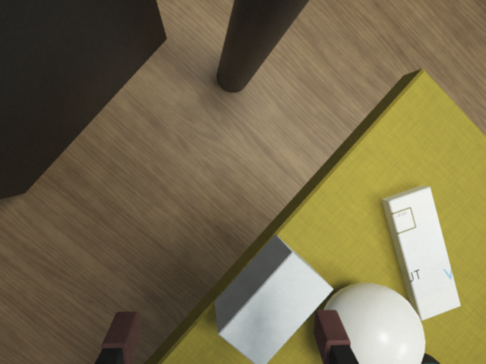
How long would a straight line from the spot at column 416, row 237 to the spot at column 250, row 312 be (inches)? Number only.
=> 5
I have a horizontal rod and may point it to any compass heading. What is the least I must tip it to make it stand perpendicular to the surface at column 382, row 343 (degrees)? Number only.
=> 67
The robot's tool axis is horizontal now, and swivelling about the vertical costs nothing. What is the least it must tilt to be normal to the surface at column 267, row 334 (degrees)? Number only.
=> 90
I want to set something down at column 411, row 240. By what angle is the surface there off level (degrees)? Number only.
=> 0
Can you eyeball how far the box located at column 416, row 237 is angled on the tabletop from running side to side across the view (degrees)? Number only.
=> 72
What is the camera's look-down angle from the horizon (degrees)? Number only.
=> 82
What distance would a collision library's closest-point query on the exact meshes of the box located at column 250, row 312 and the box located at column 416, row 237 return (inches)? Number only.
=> 3
